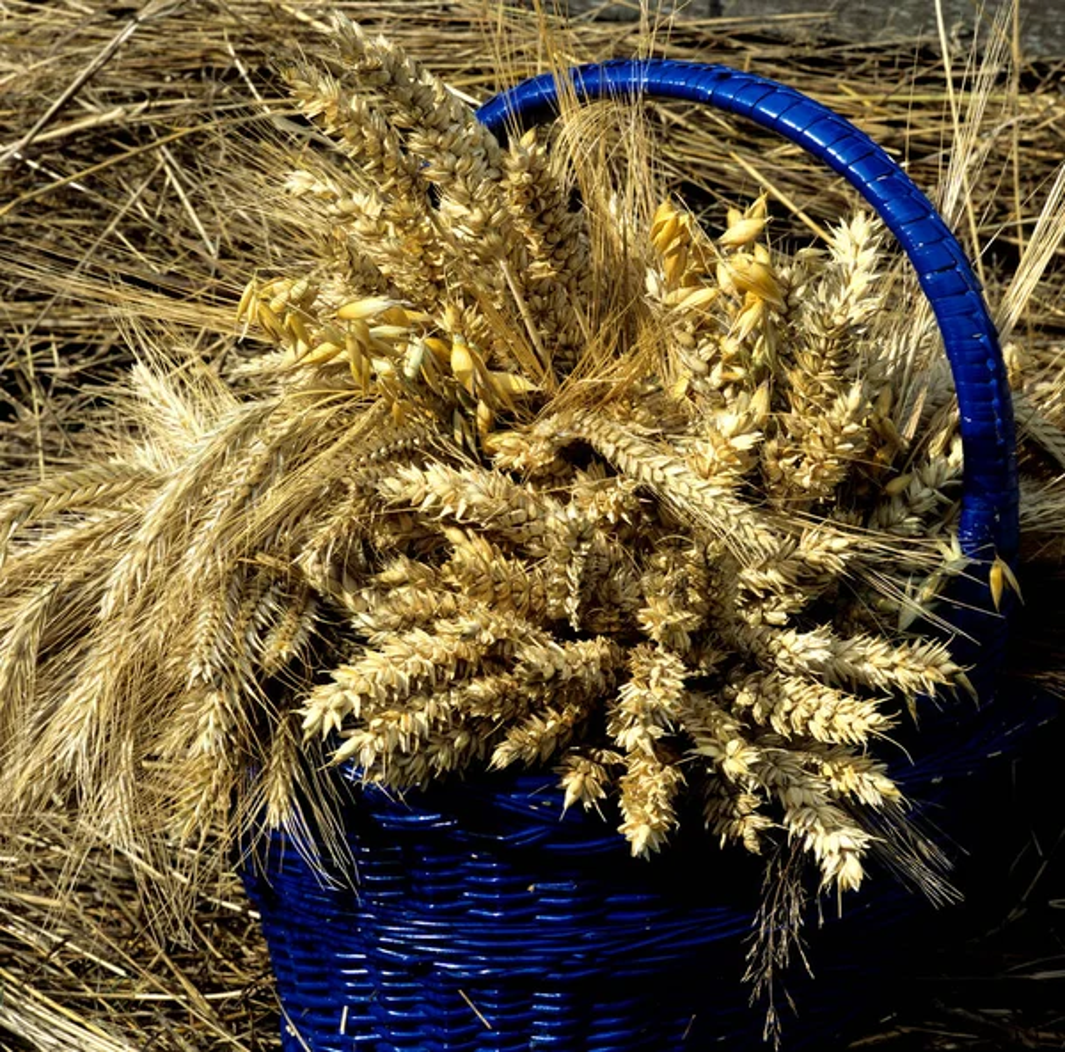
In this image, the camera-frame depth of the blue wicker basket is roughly 0.842 meters.
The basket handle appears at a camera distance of 0.819 meters.
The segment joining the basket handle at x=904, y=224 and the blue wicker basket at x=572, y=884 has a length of 0.280 meters.
